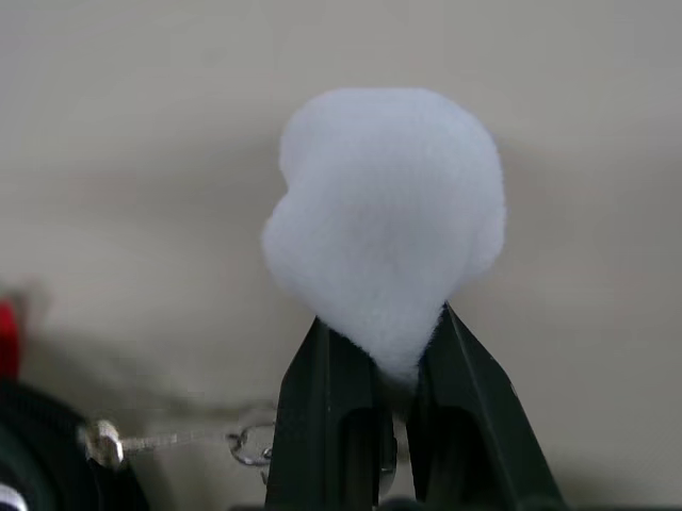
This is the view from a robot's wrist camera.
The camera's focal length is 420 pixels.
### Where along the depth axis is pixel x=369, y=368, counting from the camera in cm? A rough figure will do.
6

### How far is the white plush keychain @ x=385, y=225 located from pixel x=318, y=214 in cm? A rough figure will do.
1

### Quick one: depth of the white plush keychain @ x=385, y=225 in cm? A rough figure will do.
7

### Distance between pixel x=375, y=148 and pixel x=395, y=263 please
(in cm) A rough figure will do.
2

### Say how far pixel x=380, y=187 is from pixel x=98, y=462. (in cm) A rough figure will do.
10

